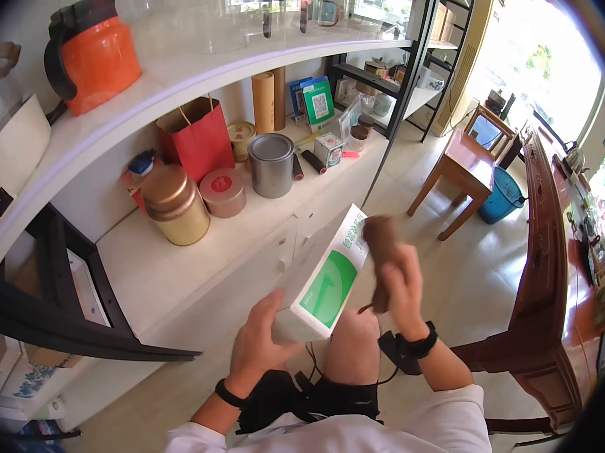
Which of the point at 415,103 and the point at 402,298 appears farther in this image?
the point at 415,103

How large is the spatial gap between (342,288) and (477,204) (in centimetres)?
90.8

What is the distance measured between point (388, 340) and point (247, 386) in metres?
0.251

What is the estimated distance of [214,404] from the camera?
29.6 centimetres

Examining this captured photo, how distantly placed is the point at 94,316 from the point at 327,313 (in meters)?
0.494

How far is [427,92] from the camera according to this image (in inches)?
45.76

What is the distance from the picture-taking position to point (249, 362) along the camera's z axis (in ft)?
1.049

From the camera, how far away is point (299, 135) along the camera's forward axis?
677 mm

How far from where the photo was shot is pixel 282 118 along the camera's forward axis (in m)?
0.662

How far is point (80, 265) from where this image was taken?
0.375m

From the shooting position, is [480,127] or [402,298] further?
[480,127]

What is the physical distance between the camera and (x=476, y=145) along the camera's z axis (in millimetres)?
1002

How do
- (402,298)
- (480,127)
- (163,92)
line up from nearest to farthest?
(163,92)
(402,298)
(480,127)

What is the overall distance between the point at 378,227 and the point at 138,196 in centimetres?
46.2

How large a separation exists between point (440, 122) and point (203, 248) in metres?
1.832

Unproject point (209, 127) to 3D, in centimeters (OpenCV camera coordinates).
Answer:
(-18.5, -20.3, 41.4)

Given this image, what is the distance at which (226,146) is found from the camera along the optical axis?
50.5cm

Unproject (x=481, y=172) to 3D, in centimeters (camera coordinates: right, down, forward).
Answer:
(118.9, -34.4, 116.5)

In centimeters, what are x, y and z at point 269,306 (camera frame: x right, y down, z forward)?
(-4.6, 11.4, 31.6)

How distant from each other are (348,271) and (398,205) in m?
0.922

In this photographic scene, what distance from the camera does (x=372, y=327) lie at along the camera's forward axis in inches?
17.43

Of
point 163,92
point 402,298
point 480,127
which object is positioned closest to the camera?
point 163,92
